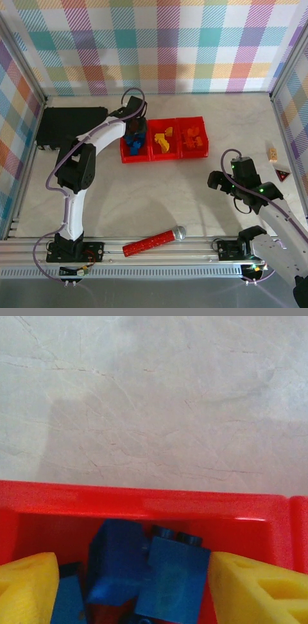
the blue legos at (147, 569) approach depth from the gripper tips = 1.7 cm
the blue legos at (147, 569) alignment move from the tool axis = 0.7 cm to the right, 2.1 cm down
